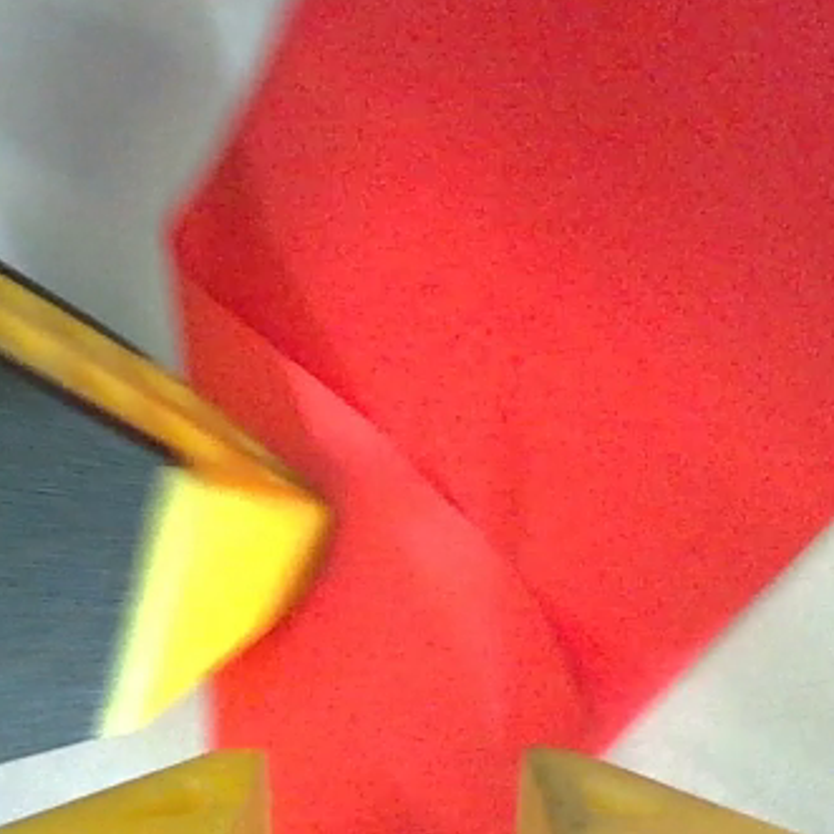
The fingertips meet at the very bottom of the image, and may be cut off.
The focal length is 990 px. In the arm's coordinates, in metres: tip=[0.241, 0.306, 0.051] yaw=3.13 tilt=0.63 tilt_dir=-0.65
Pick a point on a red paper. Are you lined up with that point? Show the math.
Red paper: at (651, 167)
Where the gripper would land, going straight down: (551, 676)
Offset right in the picture ~ 0.011 m
Offset up in the picture ~ 0.064 m
Picture right, in the arm's axes = (cos(yaw), sin(yaw)) = (cos(3.13), sin(3.13)) = (-1.000, 0.012)
Picture up, in the arm's axes = (-sin(yaw), cos(yaw)) = (-0.012, -1.000)
Move = offset right * picture right + offset up * picture up = 0.011 * (-1.000, 0.012) + 0.064 * (-0.012, -1.000) = (-0.012, -0.064) m
Goal = tip + move = (0.241, 0.306) + (-0.012, -0.064) = (0.229, 0.242) m
Length of the move = sqrt((-0.012)**2 + (-0.064)**2) = 0.065 m
Lined up (within 0.02 m)? 0.065 >= 0.02, so no
